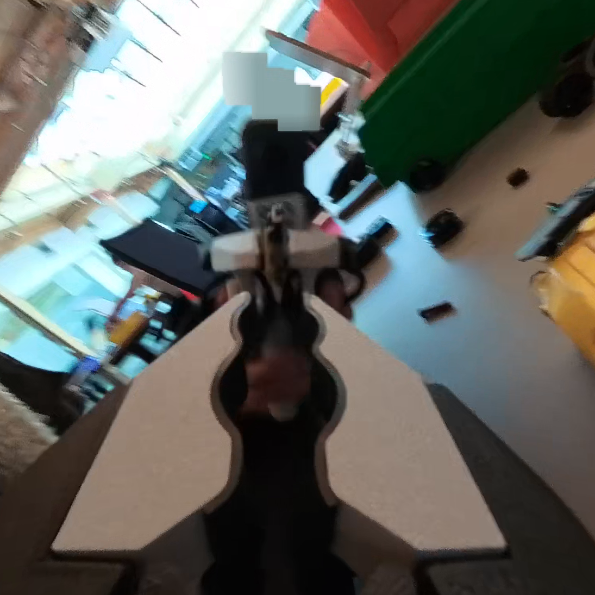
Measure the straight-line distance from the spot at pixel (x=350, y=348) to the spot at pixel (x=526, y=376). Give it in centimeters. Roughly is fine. 14 centimeters
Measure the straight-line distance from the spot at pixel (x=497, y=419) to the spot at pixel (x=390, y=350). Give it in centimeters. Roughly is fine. 12 centimeters
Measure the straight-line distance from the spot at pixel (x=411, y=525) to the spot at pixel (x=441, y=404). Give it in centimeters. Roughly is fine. 3 centimeters
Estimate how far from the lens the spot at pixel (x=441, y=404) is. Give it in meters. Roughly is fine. 0.09 meters
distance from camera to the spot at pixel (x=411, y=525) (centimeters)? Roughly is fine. 6 centimeters
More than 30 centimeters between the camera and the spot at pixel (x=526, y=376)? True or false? false
